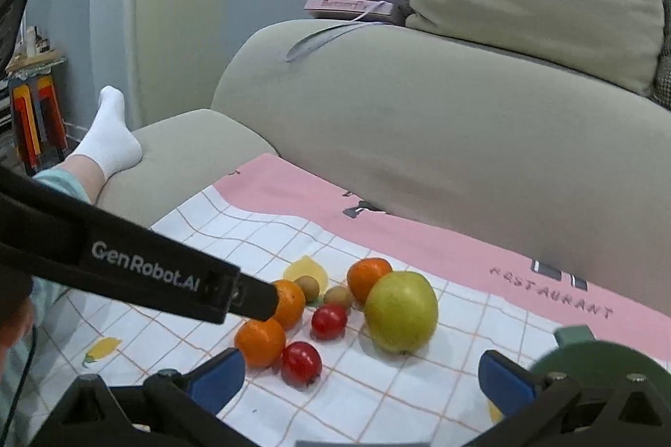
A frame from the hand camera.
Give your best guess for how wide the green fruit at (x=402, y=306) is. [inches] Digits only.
2.4

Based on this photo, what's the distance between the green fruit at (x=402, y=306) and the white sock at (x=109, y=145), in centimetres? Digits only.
47.2

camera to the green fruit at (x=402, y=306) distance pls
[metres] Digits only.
0.285

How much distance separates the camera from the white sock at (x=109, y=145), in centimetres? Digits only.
41.8

